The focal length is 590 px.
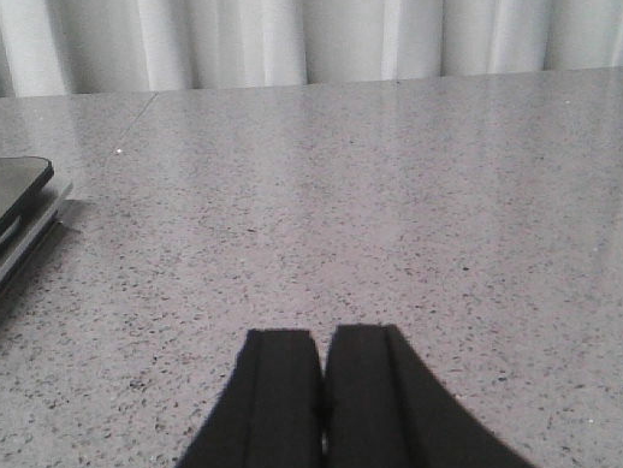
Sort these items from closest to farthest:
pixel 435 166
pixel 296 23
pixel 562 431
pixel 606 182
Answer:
1. pixel 562 431
2. pixel 606 182
3. pixel 435 166
4. pixel 296 23

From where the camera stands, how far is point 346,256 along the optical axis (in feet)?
1.064

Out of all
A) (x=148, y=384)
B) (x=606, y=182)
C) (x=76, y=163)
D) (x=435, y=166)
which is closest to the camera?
(x=148, y=384)

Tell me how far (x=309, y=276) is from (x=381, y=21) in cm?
46.0

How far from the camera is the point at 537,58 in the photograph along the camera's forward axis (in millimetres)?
689

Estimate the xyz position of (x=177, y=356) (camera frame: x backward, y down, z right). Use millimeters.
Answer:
(-256, 52, -57)

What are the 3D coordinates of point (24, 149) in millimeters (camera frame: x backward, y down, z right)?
(-507, -72, -245)

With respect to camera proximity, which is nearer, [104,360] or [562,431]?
[562,431]

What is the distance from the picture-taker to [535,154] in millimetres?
447

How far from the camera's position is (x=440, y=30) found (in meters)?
0.679

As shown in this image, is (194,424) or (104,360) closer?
(194,424)

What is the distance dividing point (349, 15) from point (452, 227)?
16.25 inches

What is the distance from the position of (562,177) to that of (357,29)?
0.359 meters

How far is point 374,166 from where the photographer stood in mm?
441

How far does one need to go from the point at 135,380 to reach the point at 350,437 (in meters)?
0.183

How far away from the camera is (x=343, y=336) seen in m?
0.107

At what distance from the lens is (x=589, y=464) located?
0.201 metres

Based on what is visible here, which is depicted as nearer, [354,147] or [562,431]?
[562,431]

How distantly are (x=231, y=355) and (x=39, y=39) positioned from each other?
540mm

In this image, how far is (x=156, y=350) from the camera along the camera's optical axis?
0.260 metres

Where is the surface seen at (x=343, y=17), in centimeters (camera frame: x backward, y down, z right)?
(-67.8, -25.0, 3.7)

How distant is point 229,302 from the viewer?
290 millimetres

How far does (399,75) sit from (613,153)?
29.7cm
